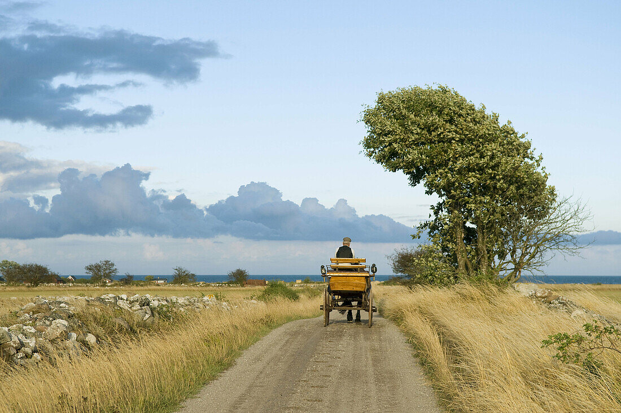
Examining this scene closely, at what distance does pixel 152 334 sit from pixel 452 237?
15.2 metres

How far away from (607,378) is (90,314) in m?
21.2

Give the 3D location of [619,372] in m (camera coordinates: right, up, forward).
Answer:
(4.99, -2.67, 7.78)

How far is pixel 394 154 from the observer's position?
978 inches

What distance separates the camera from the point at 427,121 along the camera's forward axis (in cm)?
2369

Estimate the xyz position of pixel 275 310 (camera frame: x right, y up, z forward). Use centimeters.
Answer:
(-162, -478, 2219)

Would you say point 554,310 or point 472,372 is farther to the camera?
point 554,310

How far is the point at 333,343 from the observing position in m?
14.0

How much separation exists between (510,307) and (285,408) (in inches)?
399

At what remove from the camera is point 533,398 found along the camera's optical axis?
24.2ft

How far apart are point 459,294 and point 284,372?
10.2 m

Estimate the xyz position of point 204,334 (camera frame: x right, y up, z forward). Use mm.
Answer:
(-3199, -3835, 14492)

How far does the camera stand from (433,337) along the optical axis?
12539 mm

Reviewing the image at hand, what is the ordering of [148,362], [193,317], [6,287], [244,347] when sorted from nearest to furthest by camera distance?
[148,362]
[244,347]
[193,317]
[6,287]

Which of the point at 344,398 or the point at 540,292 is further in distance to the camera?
the point at 540,292

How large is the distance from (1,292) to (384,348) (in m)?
59.9

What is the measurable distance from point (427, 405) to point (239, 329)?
29.7 ft

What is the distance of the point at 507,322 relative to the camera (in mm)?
12570

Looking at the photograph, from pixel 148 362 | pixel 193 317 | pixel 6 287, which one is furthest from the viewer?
pixel 6 287

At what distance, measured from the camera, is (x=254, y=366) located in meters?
11.4

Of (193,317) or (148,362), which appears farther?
(193,317)

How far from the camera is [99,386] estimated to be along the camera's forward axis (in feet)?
29.0

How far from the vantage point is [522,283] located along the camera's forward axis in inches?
963
